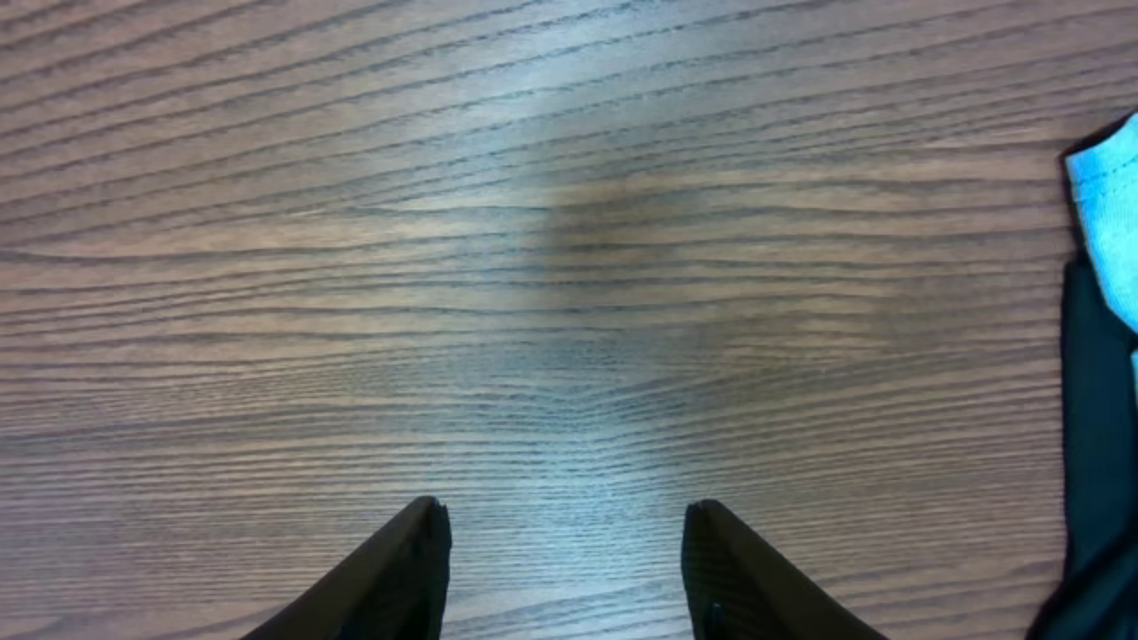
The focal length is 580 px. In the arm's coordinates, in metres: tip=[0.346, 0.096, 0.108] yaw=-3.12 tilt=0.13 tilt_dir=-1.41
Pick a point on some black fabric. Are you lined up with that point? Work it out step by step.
Black fabric: at (1092, 605)
Where the gripper would land: (571, 318)
Error right in the picture ≈ 0.202 m
Error up in the picture ≈ -0.109 m
Picture right, in the arm's axes = (cos(yaw), sin(yaw)) = (cos(-3.12), sin(-3.12)) = (-1.000, -0.022)
Picture up, in the arm's axes = (-sin(yaw), cos(yaw)) = (0.022, -1.000)
Move = error right × picture right + error up × picture up = 0.202 × (-1.000, -0.022) + (-0.109) × (0.022, -1.000) = (-0.204, 0.105) m
New position = tip + move = (0.346, 0.096) + (-0.204, 0.105) = (0.142, 0.201) m
Length of the move = √((-0.204)² + 0.105²) = 0.229 m
Lined up (within 0.02 m)? 0.229 ≥ 0.02, so no
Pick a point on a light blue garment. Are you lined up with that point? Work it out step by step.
Light blue garment: at (1105, 166)
Where the gripper would land: (571, 318)
Error right in the picture ≈ 0.160 m
Error up in the picture ≈ 0.055 m
Picture right, in the arm's axes = (cos(yaw), sin(yaw)) = (cos(-3.12), sin(-3.12)) = (-1.000, -0.022)
Picture up, in the arm's axes = (-sin(yaw), cos(yaw)) = (0.022, -1.000)
Move = error right × picture right + error up × picture up = 0.160 × (-1.000, -0.022) + 0.055 × (0.022, -1.000) = (-0.159, -0.059) m
New position = tip + move = (0.346, 0.096) + (-0.159, -0.059) = (0.187, 0.037) m
Length of the move = √((-0.159)² + (-0.059)²) = 0.170 m
Lined up (within 0.02 m)? 0.170 ≥ 0.02, so no
